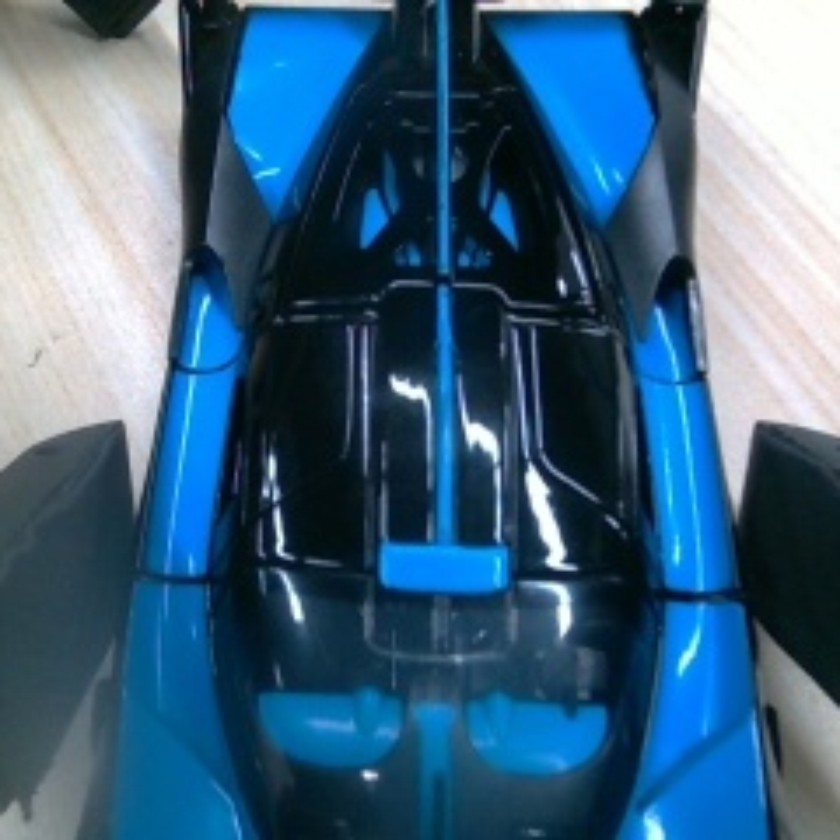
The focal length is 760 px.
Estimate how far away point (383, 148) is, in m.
0.083
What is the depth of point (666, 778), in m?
0.065
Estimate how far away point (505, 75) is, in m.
0.087
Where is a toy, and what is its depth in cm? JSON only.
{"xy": [407, 726], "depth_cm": 6.6}
